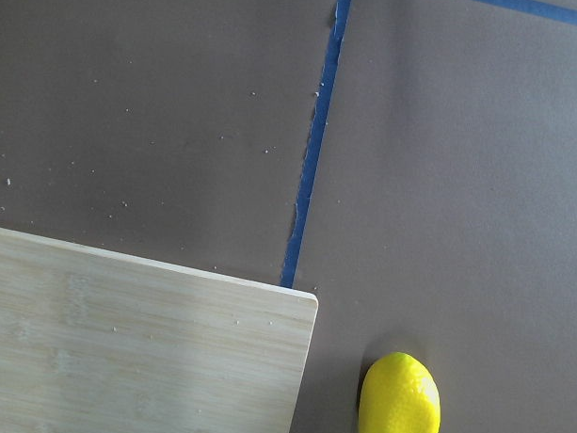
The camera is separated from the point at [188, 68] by 31.4 centimetres.
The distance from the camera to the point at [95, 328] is 31.4 centimetres.
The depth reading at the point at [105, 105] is 31.3 centimetres.
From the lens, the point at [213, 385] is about 32.6 centimetres away.
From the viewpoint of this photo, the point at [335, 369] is 34.2 centimetres away.
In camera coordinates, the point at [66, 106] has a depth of 31.2 centimetres.
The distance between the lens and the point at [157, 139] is 31.8 centimetres.
